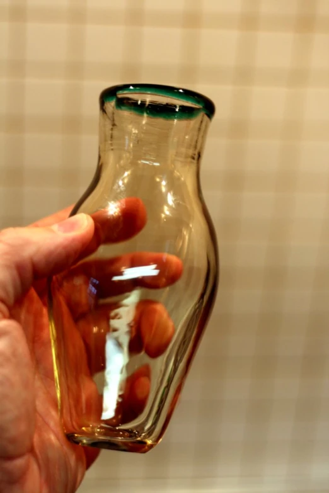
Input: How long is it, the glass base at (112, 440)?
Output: Approximately 0.041 m
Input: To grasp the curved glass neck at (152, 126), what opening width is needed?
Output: Approximately 0.047 m
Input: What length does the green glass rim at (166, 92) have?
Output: Approximately 0.048 m
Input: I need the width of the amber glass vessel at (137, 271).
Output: Approximately 0.071 m
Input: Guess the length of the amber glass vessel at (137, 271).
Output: Approximately 0.162 m
